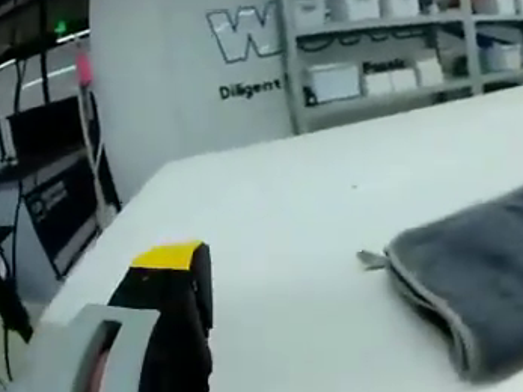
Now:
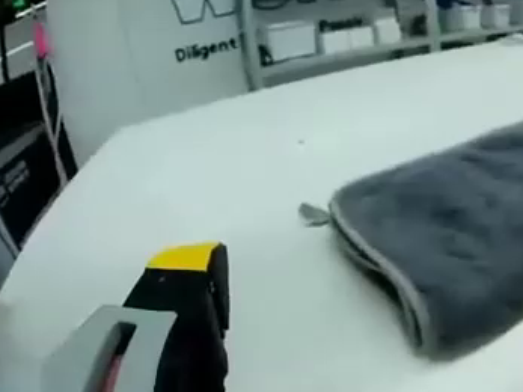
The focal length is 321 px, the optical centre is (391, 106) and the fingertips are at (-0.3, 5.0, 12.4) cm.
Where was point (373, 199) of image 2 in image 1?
[426, 247]
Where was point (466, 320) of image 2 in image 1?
[508, 349]
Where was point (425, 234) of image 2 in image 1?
[474, 277]
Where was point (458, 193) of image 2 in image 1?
[504, 241]
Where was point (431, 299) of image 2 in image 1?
[477, 332]
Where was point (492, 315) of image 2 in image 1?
out of view
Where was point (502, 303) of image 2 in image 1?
out of view
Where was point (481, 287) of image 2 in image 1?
out of view
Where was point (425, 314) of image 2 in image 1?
[472, 344]
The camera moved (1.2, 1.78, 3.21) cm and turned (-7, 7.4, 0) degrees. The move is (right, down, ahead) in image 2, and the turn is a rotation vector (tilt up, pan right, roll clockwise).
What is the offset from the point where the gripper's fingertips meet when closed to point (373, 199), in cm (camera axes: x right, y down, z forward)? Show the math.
Match in image 1: (426, 247)
Lens distortion: too large to triangulate
Estimated depth ≈ 25.9 cm
Right of the camera ≈ -1.5 cm
Down from the camera ≈ 7.8 cm
From the fingertips = (right, down, depth) − fingertips = (-1.5, 7.8, 25.9) − (-0.3, 5.0, 12.4) = (-1.2, 2.8, 13.5) cm
Between the fingers? no
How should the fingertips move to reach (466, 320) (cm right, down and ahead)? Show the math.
Match in image 1: (508, 349)
Lens distortion: too large to triangulate
Estimated depth ≈ 13.8 cm
Right of the camera ≈ 3.9 cm
Down from the camera ≈ 11.2 cm
From the fingertips = (right, down, depth) − fingertips = (3.9, 11.2, 13.8) − (-0.3, 5.0, 12.4) = (4.2, 6.2, 1.4) cm
Between the fingers? no
